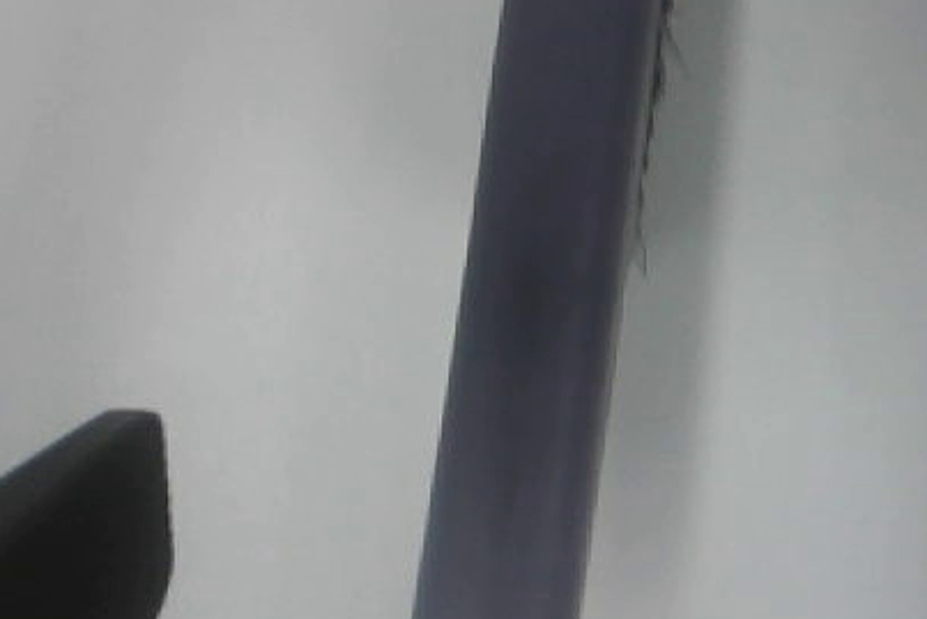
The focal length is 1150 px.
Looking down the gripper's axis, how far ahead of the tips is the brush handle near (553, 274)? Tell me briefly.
To be level with the brush handle near (553, 274), the gripper must still advance 8.4 centimeters.
